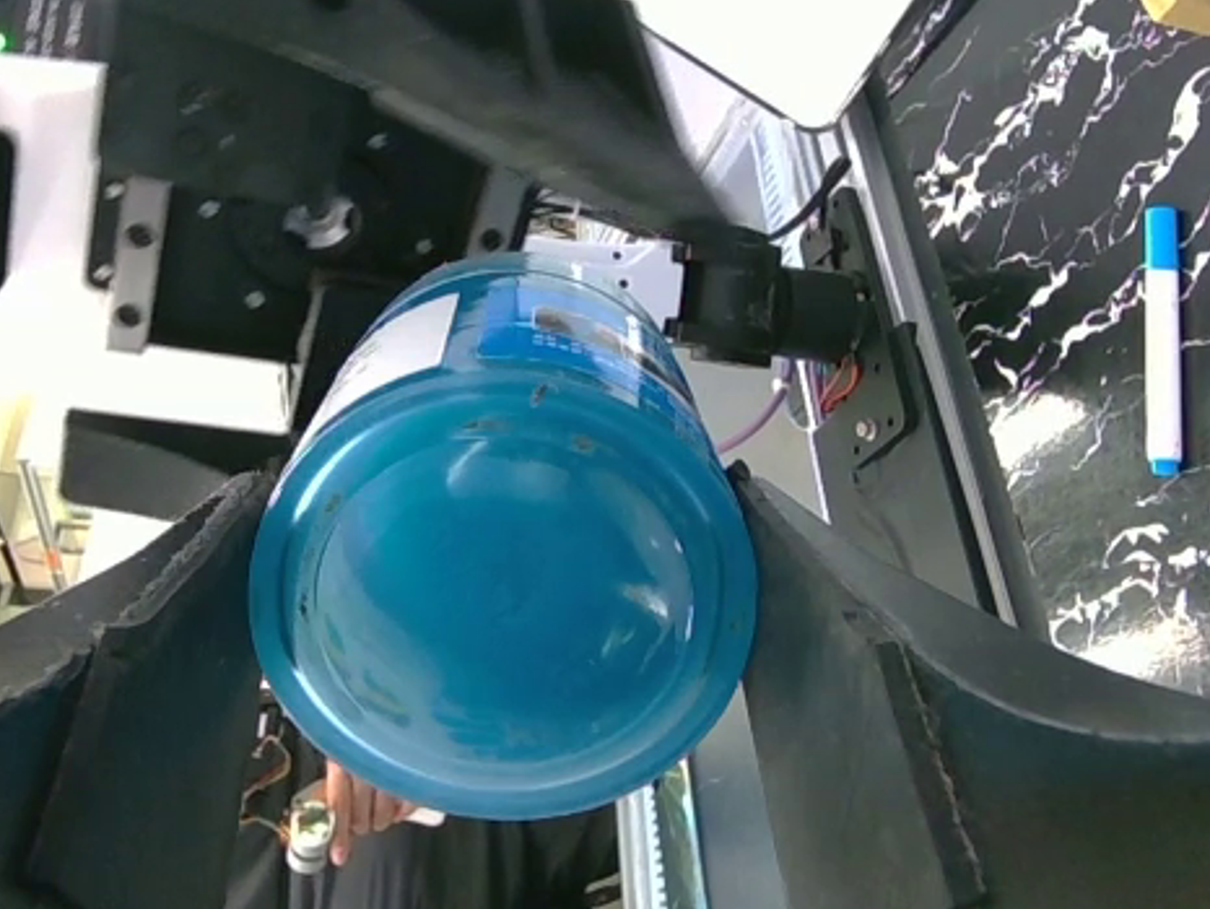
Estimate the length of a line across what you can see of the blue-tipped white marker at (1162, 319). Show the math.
Physical span ≈ 12.4 cm
Endpoints: (1161, 206), (1164, 476)
Span in pixels = √((1164 - 1161)² + (476 - 206)²) = 270 px
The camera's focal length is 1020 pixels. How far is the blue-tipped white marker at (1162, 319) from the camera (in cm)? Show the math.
Distance = focal length · physical span / span in pixels = 1020 · 12.4 / 270 = 46.8 cm
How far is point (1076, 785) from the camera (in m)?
0.049
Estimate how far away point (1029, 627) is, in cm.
52.4
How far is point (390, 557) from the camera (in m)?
0.123
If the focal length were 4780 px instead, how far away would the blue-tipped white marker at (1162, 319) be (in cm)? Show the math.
Distance = focal length · physical span / span in pixels = 4780 · 12.4 / 270 = 219.5 cm
